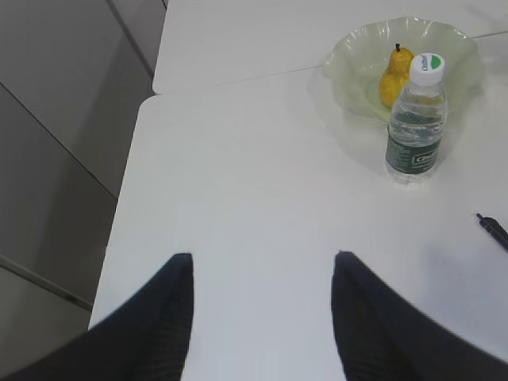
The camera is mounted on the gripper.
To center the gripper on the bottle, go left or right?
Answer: right
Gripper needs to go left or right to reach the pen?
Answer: right
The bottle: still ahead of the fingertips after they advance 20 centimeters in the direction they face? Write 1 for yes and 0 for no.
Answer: 1
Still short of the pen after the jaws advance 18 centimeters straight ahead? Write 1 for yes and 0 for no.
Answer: 1
